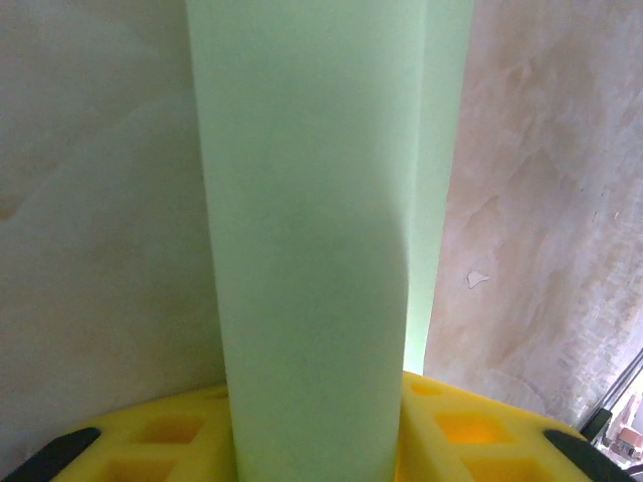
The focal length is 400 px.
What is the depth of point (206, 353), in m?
0.08
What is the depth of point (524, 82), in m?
0.13
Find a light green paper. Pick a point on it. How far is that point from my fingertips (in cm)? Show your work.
Where the fingertips would meet: pixel (318, 388), depth ≈ 9.4 cm
Light green paper: pixel (308, 84), depth ≈ 4.3 cm
Forward = object depth - fingertip depth = 4.3 - 9.4 = -5.1 cm
Right of the fingertips ≈ -0.1 cm
Down from the fingertips ≈ -5.2 cm
Straight-line distance = √(forward² + right² + down²) = √((-5.1)² + (-0.1)² + (-5.2)²) = 7.3 cm
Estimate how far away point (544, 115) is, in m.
0.14
